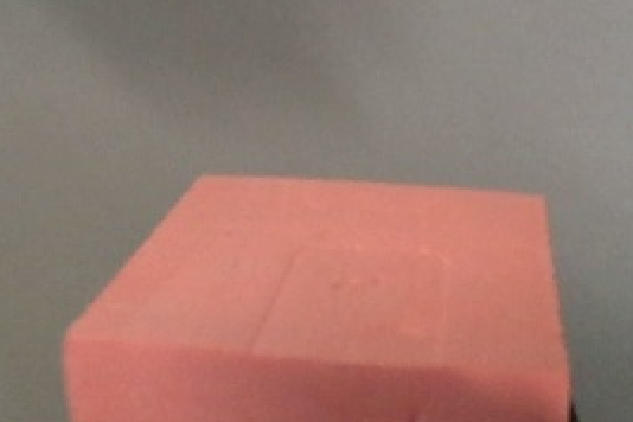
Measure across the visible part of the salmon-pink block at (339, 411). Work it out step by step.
Physical size ≈ 6.1 cm
Edges: (72, 411), (567, 411)
Size in the image = 567 - 72 = 495 px
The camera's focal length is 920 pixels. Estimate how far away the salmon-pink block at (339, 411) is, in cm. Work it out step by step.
Depth = focal length * physical size / size in the image = 920 * 6.1 / 495 = 11.3 cm
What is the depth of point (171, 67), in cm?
33.2
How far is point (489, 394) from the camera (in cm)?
10.8
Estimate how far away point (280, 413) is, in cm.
11.1
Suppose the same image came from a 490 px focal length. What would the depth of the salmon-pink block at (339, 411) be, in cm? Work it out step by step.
Depth = focal length * physical size / size in the image = 490 * 6.1 / 495 = 6.0 cm
